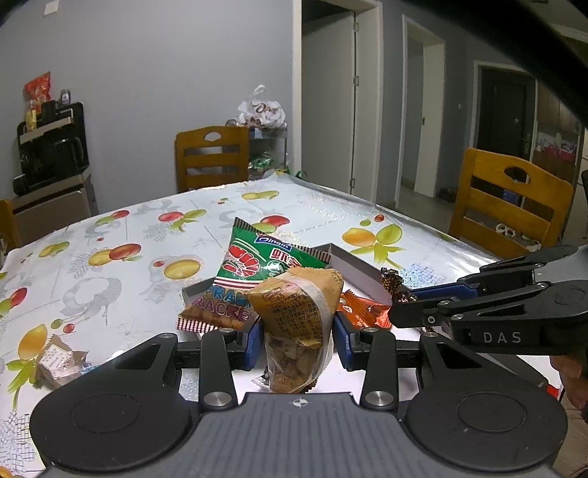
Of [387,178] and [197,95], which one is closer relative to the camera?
[197,95]

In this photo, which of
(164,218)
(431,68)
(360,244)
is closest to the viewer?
(360,244)

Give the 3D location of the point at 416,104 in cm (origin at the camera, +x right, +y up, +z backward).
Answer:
(138.3, 176.2, -271.6)

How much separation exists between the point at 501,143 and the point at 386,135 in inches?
82.79

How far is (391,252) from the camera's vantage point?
0.40 m

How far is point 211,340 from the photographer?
0.305 ft

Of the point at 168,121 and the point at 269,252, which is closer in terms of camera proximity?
the point at 269,252

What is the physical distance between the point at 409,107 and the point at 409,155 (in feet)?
1.97

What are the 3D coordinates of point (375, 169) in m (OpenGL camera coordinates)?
(0.679, 0.758, -2.369)

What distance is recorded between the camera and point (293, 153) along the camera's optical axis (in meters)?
1.75

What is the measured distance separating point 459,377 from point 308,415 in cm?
4.3

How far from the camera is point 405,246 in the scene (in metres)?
0.40

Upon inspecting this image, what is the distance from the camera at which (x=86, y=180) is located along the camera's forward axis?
2.976ft

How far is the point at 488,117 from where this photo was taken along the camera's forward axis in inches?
111.47

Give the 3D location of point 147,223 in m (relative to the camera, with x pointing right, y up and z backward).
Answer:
(-0.318, 0.061, -0.505)

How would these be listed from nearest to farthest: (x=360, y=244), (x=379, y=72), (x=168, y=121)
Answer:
(x=360, y=244), (x=168, y=121), (x=379, y=72)

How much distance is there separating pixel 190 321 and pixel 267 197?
45.6 centimetres

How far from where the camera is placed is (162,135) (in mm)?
1258

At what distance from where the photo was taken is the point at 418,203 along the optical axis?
295.9 cm

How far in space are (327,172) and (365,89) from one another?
94.2 cm

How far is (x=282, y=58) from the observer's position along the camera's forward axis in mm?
1434

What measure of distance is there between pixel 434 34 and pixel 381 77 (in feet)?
4.19

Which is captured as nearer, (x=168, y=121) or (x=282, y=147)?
(x=168, y=121)
